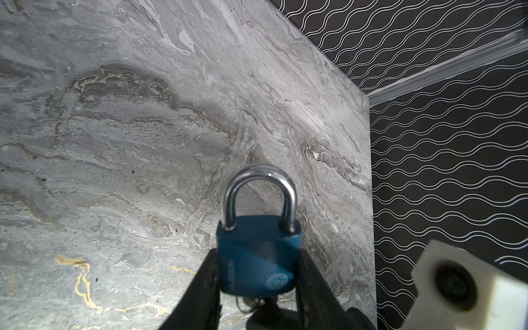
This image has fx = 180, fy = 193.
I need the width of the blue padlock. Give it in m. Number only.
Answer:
0.038
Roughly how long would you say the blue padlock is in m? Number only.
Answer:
0.055
